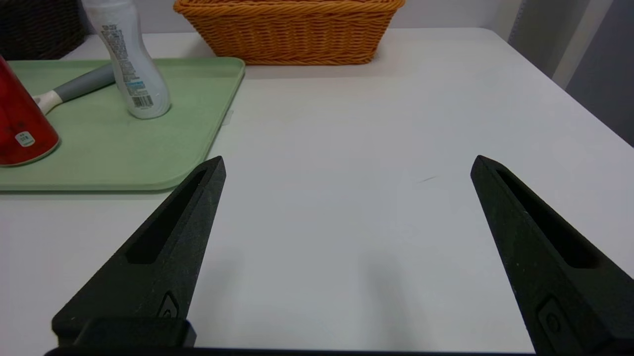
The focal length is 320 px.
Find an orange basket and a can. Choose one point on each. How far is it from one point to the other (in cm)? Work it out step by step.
Orange basket: pixel (290, 32), depth ~ 41.5 cm
Can: pixel (20, 129), depth ~ 28.1 cm
Offset across the image ~ 26.9 cm
Depth offset = 41.5 - 28.1 = 13.4 cm
Total distance = sqrt(offset across the image**2 + depth offset**2) = sqrt(26.9**2 + 13.4**2) = 30.1 cm
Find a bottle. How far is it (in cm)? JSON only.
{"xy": [131, 60], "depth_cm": 31.3}
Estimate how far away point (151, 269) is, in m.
0.070
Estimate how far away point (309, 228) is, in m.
0.236
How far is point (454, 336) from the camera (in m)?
0.175
